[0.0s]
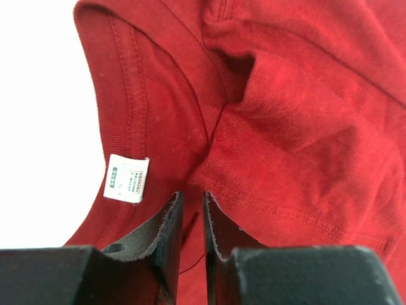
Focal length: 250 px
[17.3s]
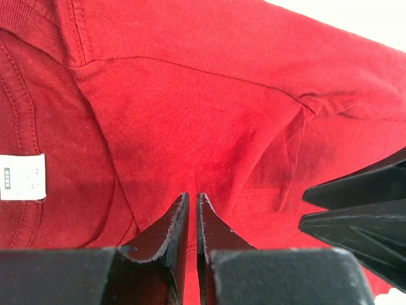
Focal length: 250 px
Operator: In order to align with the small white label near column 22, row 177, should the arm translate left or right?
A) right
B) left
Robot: B
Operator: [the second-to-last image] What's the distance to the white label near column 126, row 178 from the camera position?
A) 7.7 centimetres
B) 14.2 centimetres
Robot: B
